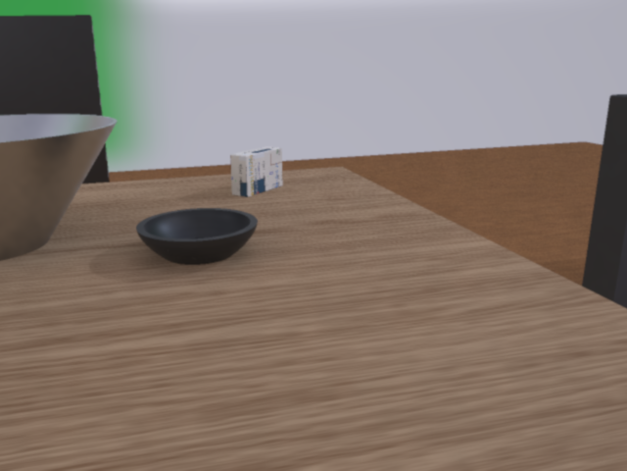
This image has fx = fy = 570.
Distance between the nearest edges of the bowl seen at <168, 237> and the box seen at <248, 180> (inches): 4.9 inches
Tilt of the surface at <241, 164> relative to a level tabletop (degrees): 90°
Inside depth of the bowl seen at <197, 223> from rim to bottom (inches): 0.7 inches
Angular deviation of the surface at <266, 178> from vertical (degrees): 0°
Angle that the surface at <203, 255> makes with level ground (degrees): 48°
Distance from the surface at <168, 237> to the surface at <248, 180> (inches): 6.3 inches
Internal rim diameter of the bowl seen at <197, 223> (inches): 2.9 inches
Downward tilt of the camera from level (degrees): 17°
